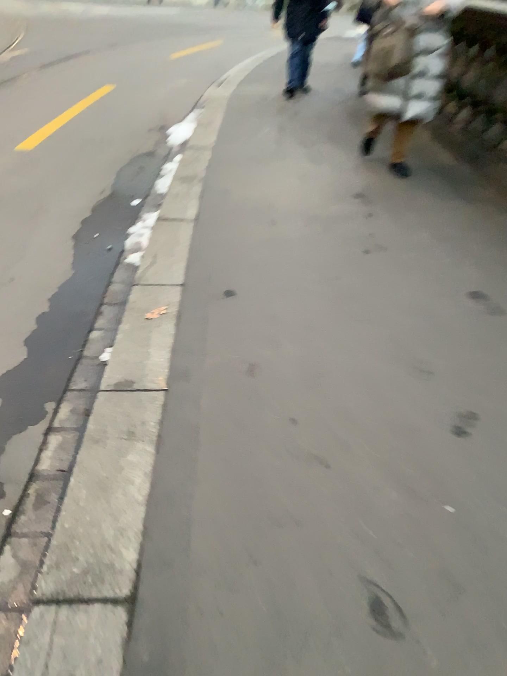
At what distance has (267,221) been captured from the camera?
334cm

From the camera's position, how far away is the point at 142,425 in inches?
73.7

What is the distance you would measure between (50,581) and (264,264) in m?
1.86

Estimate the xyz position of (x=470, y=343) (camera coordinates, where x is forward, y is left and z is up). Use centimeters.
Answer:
(228, -89, -5)

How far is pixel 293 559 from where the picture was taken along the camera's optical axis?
1443 millimetres

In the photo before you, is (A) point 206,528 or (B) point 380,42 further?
(B) point 380,42

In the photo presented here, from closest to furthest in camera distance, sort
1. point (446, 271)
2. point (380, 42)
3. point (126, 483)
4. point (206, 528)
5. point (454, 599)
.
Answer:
point (454, 599) → point (206, 528) → point (126, 483) → point (446, 271) → point (380, 42)

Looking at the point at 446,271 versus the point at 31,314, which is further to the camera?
the point at 446,271

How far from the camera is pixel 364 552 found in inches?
57.5

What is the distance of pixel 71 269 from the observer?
9.91 feet

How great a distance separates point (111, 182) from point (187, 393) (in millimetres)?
2757

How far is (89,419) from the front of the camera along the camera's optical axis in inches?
74.8

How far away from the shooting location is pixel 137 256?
10.2 ft

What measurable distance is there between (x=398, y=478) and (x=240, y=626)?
650 millimetres

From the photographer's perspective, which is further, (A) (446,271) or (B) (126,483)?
(A) (446,271)

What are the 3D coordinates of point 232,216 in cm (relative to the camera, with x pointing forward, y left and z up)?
(341, 12, 70)

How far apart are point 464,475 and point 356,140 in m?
3.90

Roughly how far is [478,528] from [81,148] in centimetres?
458

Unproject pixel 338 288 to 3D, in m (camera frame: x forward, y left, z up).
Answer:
(2.68, -0.41, 0.21)

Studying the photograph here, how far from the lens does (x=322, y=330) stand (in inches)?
93.1

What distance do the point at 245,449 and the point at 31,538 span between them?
665 millimetres

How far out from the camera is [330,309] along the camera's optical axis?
98.9 inches

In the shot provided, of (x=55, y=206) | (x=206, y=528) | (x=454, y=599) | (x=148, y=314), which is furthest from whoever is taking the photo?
(x=55, y=206)
